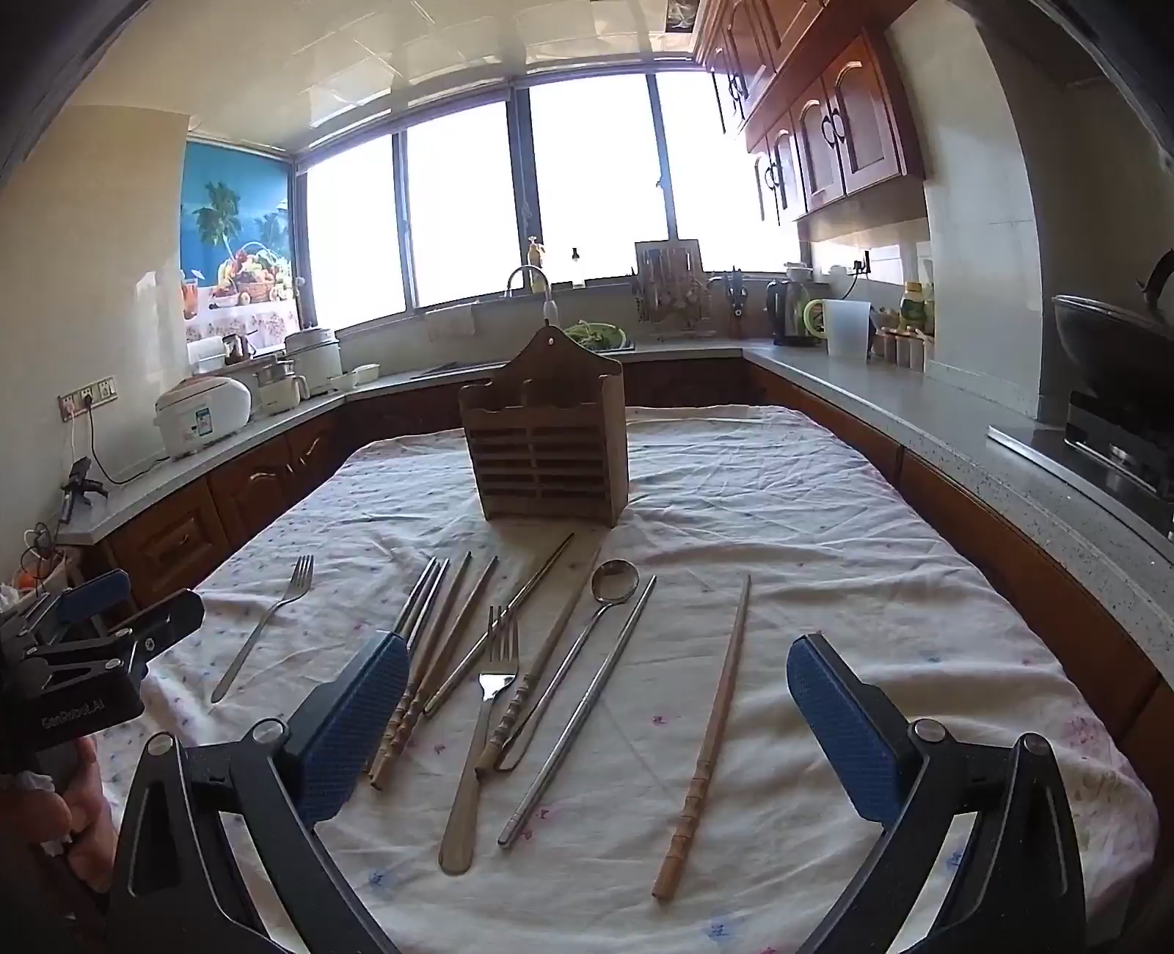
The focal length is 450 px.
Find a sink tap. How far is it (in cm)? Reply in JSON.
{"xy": [548, 306], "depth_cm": 178.2}
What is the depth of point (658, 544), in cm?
40.1
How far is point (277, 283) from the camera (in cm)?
173.3
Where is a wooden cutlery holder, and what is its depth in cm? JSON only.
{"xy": [544, 428], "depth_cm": 41.2}
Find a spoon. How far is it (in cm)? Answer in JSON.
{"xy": [613, 581], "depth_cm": 34.9}
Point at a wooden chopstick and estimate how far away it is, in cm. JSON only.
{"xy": [695, 800], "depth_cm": 16.6}
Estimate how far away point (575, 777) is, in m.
0.186
